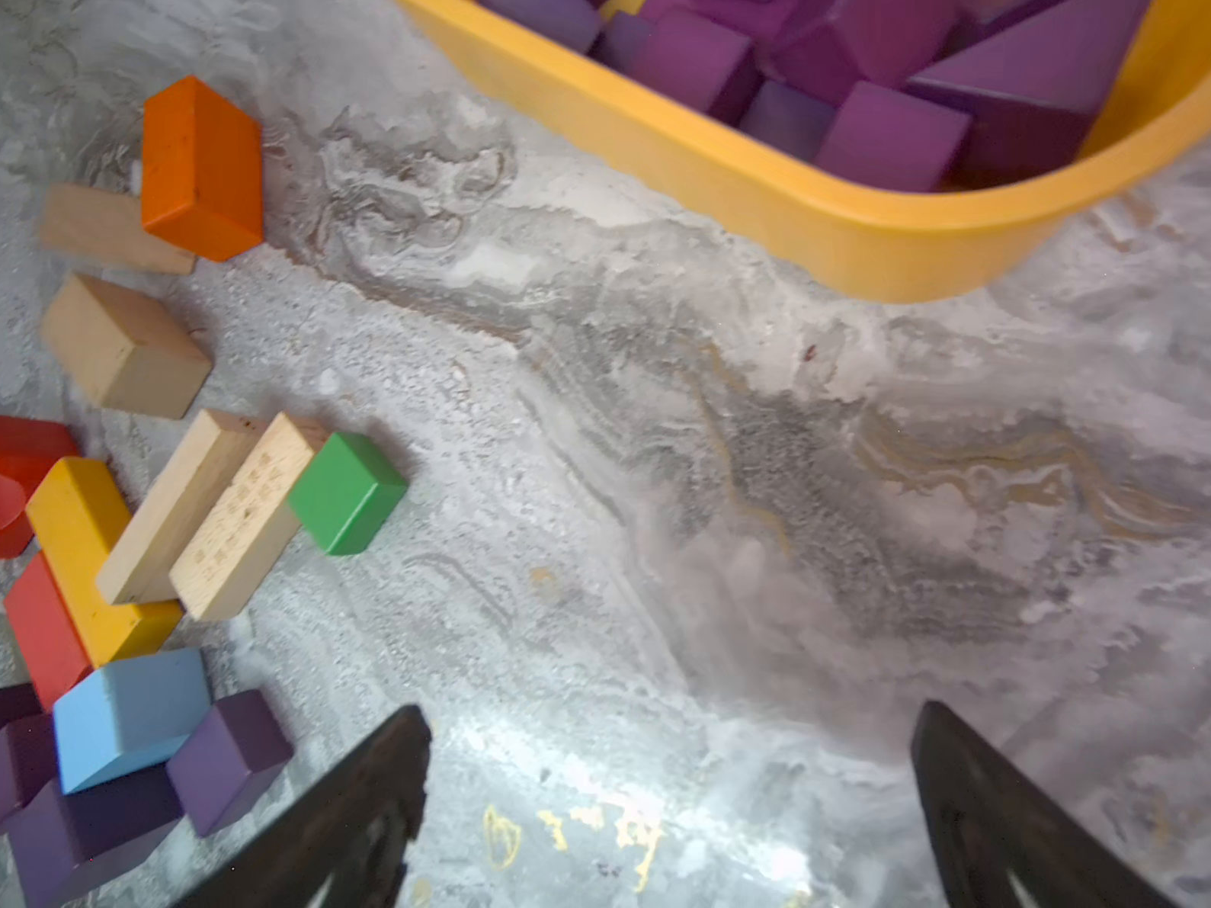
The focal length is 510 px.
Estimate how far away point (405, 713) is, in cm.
9.2
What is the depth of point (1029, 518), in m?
0.132
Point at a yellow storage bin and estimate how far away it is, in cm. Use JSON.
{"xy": [882, 245], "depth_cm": 9.7}
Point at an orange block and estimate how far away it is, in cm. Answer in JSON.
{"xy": [201, 137], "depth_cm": 21.1}
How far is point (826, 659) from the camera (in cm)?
14.1
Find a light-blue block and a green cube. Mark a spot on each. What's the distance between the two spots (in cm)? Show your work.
Light-blue block: at (125, 719), depth ≈ 17.5 cm
Green cube: at (349, 490), depth ≈ 17.6 cm
Offset across the image ≈ 10.5 cm
Depth offset = 17.6 - 17.5 = 0.1 cm
Total distance = sqrt(offset across the image^2 + depth offset^2) = sqrt(10.5^2 + 0.1^2) = 10.5 cm
